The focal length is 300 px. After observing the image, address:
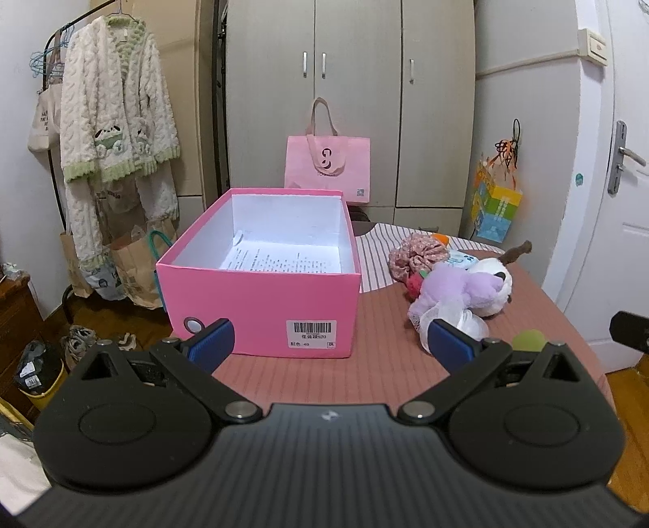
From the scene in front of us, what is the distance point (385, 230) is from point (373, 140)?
0.627 metres

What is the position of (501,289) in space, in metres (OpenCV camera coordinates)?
(0.226, 0.051, 0.346)

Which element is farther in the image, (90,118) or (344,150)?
(344,150)

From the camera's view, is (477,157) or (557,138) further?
(477,157)

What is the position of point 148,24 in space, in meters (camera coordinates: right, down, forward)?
(-0.826, -1.041, 0.914)

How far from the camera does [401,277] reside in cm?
44.8

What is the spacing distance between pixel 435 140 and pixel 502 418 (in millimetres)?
1289

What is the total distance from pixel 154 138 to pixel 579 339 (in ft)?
4.611

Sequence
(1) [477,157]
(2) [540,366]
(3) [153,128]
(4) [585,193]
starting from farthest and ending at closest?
(1) [477,157], (3) [153,128], (4) [585,193], (2) [540,366]

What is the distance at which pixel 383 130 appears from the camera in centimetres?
113.3

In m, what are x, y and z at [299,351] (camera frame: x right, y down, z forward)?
(-0.030, 0.107, 0.308)

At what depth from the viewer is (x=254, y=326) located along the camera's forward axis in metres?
0.291

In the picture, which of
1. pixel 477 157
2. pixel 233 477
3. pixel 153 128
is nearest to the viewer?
pixel 233 477

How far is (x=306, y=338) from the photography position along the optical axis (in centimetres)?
29.8

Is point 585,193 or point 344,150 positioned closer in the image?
point 585,193

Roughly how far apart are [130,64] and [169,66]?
261 millimetres

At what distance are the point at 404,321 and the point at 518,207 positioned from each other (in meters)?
0.717

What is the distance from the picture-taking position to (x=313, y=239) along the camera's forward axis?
553mm

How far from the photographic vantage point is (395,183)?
123.6 centimetres

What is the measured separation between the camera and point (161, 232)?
1149 millimetres

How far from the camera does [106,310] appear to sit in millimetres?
1270

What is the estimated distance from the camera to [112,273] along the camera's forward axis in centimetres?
108.1

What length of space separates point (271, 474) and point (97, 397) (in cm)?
4.7
